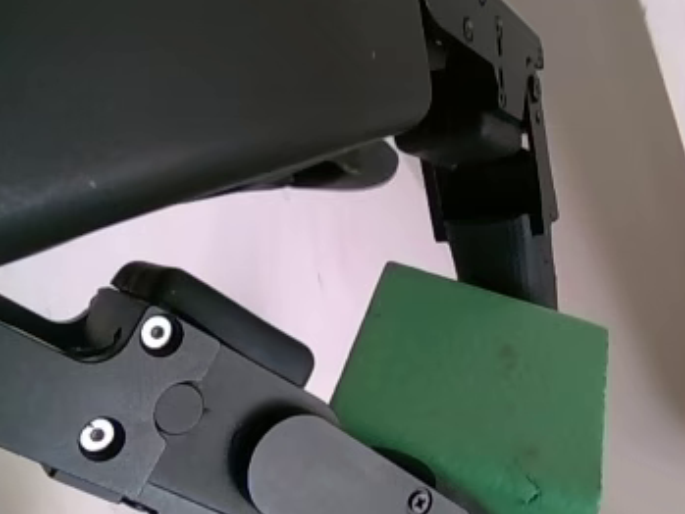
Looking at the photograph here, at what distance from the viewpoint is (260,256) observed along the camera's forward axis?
41.7cm

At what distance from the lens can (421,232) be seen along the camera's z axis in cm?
58.9

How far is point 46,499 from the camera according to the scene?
28.5 centimetres

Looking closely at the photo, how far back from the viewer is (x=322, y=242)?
47.3cm

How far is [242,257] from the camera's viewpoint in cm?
40.4
